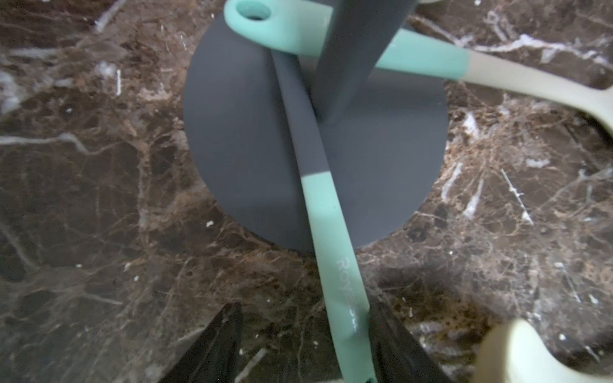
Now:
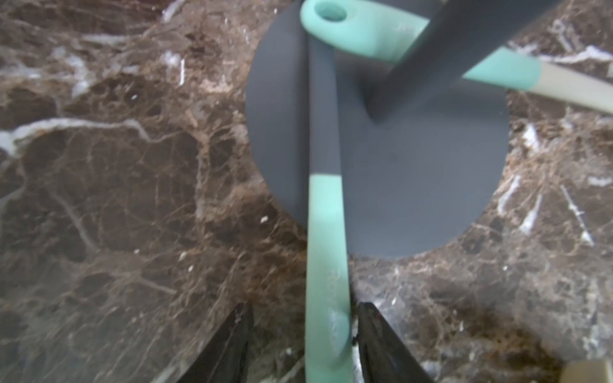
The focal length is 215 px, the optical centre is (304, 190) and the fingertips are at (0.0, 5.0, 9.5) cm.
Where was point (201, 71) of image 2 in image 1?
[138, 80]
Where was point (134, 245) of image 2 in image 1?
[76, 260]
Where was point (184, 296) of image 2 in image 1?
[130, 306]
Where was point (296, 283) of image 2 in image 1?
[245, 284]
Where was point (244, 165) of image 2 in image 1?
[187, 171]
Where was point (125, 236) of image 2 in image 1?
[66, 251]
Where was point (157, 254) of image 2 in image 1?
[101, 266]
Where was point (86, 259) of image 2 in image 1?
[25, 278]
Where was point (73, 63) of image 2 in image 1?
[2, 79]
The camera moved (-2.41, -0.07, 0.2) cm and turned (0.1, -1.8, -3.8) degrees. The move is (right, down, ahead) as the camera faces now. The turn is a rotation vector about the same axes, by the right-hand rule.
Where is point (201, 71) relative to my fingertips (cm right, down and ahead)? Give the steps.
Same point in image 1: (138, 80)
Lens distortion: small
Corrected for the turn = (138, 80) rotated by (-0.1, 1.8, 3.8) degrees = (156, 73)
Parallax in x = 156 - 201 = -45 px
Pixels from centre = 156 - 304 = -148 px
Depth = (focal length * move right - pixels from centre * move ahead) / parallax = (215 * (-2.41) - (-148) * 0.2) / (-45) = (-518.15 - (-29.6)) / (-45) = -488.55 / (-45) = 10.9 cm
Right of the camera ≈ -5.2 cm
Down from the camera ≈ -5.7 cm
Offset = (right, down, depth) - fingertips = (-5.2, -5.7, 10.9) - (0.0, 5.0, 9.5) = (-5.2, -10.7, 1.4) cm
Would closing now pinch that exact spot? no
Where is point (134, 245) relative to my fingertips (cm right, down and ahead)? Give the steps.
Same point in image 1: (76, 260)
Lens distortion: small
Corrected for the turn = (76, 260) rotated by (-0.1, 1.8, 3.8) degrees = (86, 244)
Parallax in x = 86 - 134 = -48 px
Pixels from centre = 86 - 304 = -218 px
Depth = (focal length * move right - pixels from centre * move ahead) / parallax = (215 * (-2.41) - (-218) * 0.2) / (-48) = (-518.15 - (-43.6)) / (-48) = -474.55 / (-48) = 9.9 cm
Right of the camera = (x - centre x) * depth / focal length = (134 - 304) * 9.9 / 215 = -7.8 cm
Down from the camera = (y - centre y) * depth / focal length = (245 - 190) * 9.9 / 215 = 2.5 cm
Offset = (right, down, depth) - fingertips = (-7.8, 2.5, 9.9) - (0.0, 5.0, 9.5) = (-7.8, -2.5, 0.4) cm
Would closing now pinch that exact spot? no
